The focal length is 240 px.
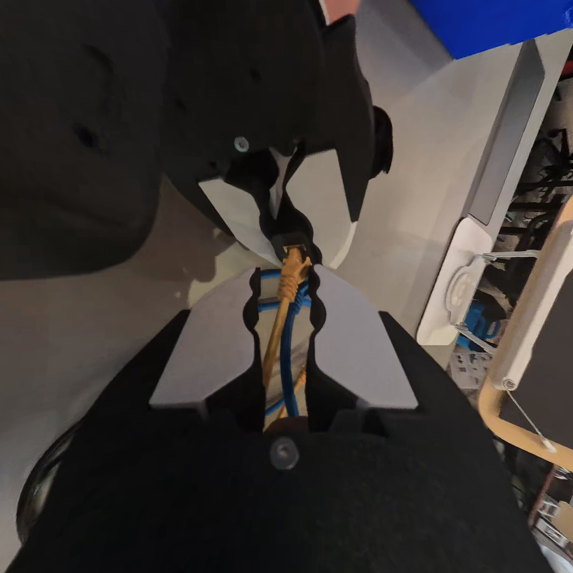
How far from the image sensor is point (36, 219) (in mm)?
29

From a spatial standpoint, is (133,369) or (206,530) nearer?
(206,530)

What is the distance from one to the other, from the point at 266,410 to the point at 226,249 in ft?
0.588

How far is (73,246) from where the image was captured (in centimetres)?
3.3

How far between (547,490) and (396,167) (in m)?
4.728

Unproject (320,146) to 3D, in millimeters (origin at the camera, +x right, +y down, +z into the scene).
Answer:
(13, -54, 93)

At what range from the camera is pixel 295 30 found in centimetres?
6.5

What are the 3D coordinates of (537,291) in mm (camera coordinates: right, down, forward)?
(295, 6, 283)

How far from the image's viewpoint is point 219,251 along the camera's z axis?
7.54 inches

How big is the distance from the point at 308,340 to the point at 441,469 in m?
0.226

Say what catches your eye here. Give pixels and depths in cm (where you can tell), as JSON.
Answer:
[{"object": "plug", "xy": [294, 263], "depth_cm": 13.5}, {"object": "blue cord", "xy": [286, 356]}, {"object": "white fitting", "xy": [459, 288], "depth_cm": 42.8}, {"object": "orange cord", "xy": [276, 334]}]

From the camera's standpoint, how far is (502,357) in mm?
304

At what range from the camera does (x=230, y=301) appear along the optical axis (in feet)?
0.320

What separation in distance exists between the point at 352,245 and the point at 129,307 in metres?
0.219

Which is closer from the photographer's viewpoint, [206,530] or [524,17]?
[206,530]

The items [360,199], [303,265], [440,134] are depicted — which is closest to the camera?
[360,199]

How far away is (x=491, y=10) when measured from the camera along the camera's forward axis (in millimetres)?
208

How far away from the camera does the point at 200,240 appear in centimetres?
18.2
